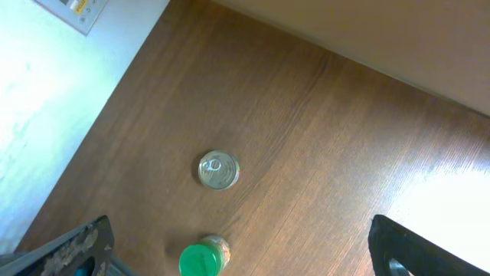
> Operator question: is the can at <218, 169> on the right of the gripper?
no
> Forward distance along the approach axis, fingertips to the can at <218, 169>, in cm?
33.4
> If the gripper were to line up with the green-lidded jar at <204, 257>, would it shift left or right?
left
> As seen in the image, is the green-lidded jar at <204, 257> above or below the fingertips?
below
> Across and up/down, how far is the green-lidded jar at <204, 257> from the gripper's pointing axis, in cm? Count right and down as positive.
[-6.3, 27.0]
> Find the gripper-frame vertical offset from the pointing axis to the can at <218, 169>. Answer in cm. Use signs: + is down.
18.1
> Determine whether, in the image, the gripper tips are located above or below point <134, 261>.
above
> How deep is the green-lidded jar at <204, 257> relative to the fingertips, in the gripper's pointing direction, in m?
0.210
